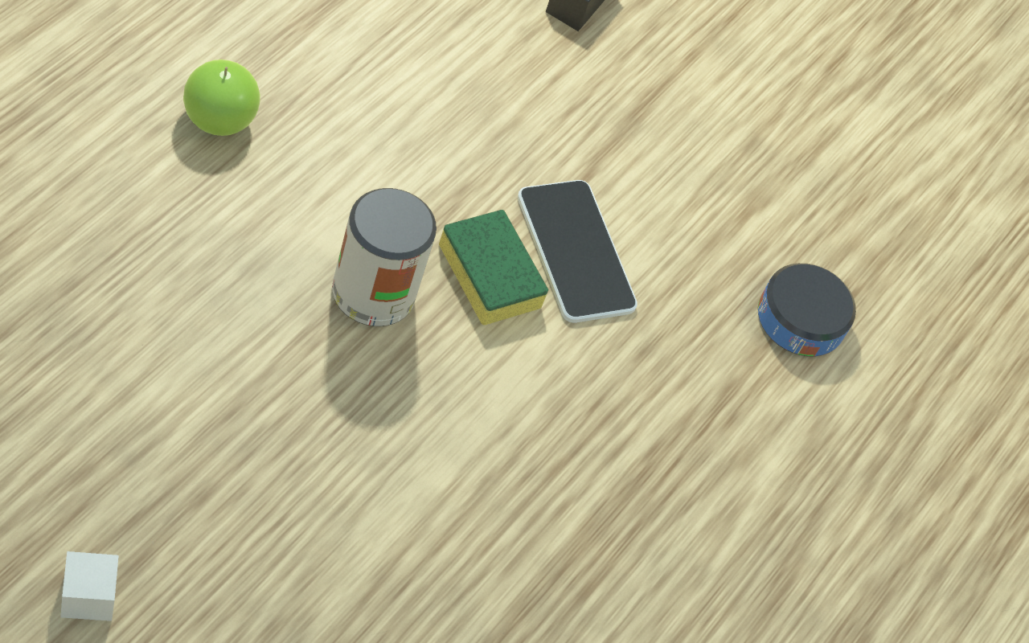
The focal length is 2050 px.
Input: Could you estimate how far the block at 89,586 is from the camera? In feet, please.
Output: 5.1
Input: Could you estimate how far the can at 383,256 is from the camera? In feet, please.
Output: 5.6
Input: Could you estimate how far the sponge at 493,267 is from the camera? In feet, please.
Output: 6.0
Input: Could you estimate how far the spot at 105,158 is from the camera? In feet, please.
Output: 6.0
